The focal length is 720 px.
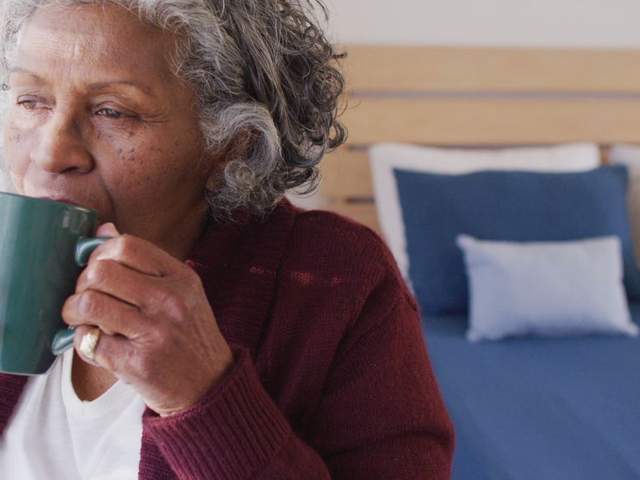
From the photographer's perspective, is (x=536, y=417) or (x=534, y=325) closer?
(x=536, y=417)

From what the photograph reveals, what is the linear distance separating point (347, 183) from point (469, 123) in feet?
1.66

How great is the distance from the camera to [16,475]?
87cm

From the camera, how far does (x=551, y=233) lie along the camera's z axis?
7.58 feet

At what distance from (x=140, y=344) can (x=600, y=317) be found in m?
1.80

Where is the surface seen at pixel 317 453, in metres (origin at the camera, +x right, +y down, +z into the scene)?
(0.00, 0.23, 0.78)

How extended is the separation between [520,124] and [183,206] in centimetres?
211

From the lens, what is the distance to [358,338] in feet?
2.94

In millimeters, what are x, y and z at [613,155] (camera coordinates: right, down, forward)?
(1104, -319, 2811)

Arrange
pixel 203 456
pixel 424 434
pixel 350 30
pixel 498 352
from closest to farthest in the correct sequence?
pixel 203 456, pixel 424 434, pixel 498 352, pixel 350 30

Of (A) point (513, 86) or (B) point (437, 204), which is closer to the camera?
(B) point (437, 204)

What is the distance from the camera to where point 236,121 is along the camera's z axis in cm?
88

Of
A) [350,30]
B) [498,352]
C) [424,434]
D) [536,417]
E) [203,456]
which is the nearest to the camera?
[203,456]

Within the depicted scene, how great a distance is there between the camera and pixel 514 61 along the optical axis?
8.84 ft

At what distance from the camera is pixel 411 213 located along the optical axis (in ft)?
7.57

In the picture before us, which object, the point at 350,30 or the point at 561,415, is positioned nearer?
the point at 561,415

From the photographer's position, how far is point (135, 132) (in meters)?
0.79

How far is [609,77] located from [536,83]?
1.01ft

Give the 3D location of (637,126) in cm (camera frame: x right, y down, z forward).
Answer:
(122, -44, 288)

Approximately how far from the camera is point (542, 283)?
210 cm

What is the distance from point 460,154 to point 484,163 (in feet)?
0.29

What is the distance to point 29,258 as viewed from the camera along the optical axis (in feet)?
1.81

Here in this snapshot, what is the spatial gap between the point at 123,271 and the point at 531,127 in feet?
8.01
